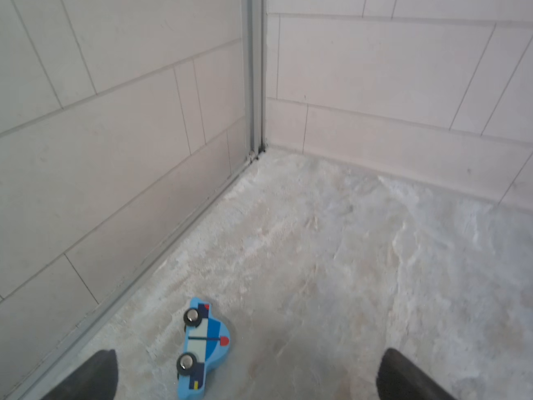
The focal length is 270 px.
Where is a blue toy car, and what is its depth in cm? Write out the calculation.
Location: (202, 350)
Opposite edges: (183, 349), (226, 355)
Span in pixels = sqrt((226 - 183)^2 + (355 - 349)^2) = 43 px
Actual span ≈ 3.6 cm
Depth = focal length * actual span / span in pixels = 270 * 3.6 / 43 = 22.6 cm
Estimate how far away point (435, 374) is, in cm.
22.1
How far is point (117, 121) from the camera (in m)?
0.287
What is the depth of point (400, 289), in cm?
27.8
